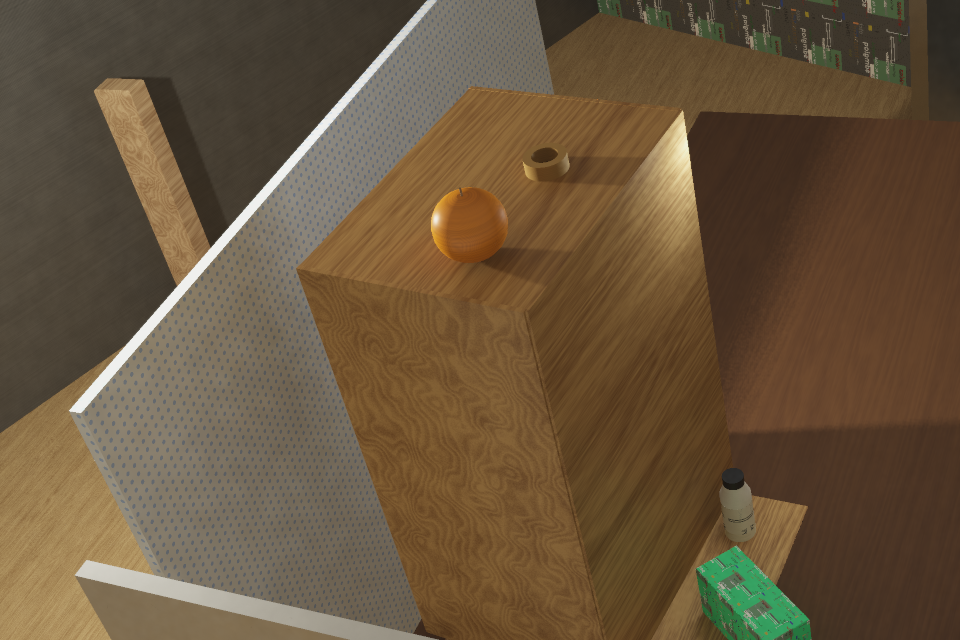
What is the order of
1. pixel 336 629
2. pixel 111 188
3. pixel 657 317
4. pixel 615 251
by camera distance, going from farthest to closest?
pixel 111 188, pixel 657 317, pixel 615 251, pixel 336 629

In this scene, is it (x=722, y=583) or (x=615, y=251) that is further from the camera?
(x=722, y=583)

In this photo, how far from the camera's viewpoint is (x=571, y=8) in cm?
511.9

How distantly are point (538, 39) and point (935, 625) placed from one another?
5.099ft

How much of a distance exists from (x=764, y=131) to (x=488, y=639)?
1.31 metres

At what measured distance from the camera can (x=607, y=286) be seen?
1.61m

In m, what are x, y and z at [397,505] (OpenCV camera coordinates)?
(-0.105, 0.237, 1.829)

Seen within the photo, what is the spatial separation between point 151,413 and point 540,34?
1366mm

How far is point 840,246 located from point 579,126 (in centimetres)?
91.6

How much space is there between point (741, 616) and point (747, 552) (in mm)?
205

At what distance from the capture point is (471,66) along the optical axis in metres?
2.70

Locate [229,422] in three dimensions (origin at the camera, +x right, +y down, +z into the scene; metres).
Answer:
(-0.371, 0.152, 2.121)

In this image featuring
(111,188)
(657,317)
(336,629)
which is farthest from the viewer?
(111,188)

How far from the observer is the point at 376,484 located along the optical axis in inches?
71.74

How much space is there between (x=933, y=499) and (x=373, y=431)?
2.665 ft

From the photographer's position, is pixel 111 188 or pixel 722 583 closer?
pixel 722 583

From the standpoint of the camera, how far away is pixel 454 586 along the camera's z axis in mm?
1886

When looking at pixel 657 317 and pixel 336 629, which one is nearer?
pixel 336 629

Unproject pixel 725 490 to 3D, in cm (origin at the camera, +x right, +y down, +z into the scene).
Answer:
(33.7, 23.4, 196.8)

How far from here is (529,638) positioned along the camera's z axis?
6.145 feet

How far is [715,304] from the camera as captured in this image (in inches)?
95.75

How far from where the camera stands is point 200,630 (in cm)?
134.7

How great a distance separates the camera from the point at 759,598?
181.7 cm
